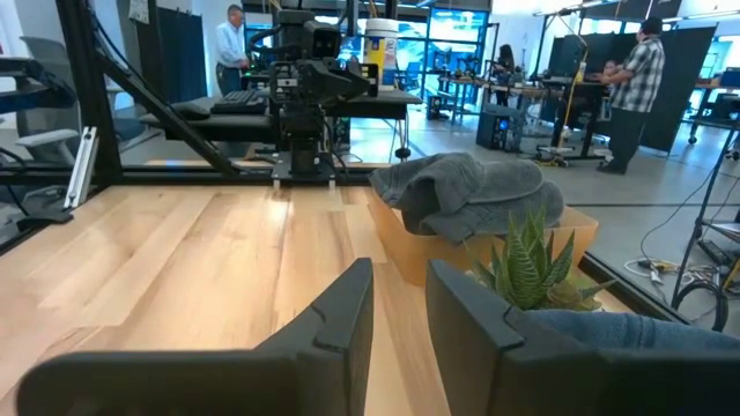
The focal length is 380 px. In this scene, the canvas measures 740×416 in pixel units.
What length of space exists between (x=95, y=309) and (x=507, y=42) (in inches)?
211.98

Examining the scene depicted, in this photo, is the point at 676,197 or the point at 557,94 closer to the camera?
the point at 676,197

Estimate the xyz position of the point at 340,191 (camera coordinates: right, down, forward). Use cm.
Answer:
(-5.2, -3.8, 73.2)

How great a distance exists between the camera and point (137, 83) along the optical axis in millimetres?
669

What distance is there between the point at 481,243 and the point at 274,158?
1.899ft

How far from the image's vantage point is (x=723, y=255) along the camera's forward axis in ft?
7.388

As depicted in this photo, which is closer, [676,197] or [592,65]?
[676,197]

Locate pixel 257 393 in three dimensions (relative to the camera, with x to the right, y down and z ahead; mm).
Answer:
(-10, 17, 35)

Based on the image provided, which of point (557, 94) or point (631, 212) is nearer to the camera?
point (631, 212)

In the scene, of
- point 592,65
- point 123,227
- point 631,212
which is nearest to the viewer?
point 123,227

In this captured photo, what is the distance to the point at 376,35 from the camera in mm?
1174

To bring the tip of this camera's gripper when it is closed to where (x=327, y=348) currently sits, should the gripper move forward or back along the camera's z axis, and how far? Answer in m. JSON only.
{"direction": "back", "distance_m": 0.052}

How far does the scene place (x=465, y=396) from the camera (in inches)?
3.07

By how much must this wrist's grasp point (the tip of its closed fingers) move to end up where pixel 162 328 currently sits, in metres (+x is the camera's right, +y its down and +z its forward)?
(-0.199, 0.090, 0.234)

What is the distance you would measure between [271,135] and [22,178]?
499 mm

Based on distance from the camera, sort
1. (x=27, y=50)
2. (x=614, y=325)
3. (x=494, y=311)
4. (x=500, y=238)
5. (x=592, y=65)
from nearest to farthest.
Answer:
(x=494, y=311)
(x=614, y=325)
(x=500, y=238)
(x=27, y=50)
(x=592, y=65)

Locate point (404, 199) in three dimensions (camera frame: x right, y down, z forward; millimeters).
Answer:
(41, -13, 426)

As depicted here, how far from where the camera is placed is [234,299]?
0.392 metres

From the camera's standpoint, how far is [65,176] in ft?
2.148

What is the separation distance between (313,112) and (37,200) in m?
0.472

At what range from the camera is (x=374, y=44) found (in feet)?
3.884

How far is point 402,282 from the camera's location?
439 millimetres

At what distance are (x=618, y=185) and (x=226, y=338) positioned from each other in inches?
163.68

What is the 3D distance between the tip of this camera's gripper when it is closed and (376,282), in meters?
0.333

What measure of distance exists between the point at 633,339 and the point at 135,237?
55.2cm

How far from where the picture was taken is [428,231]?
41.4 centimetres

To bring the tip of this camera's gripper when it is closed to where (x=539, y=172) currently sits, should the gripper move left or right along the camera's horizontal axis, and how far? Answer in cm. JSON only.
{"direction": "right", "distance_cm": 20.4}
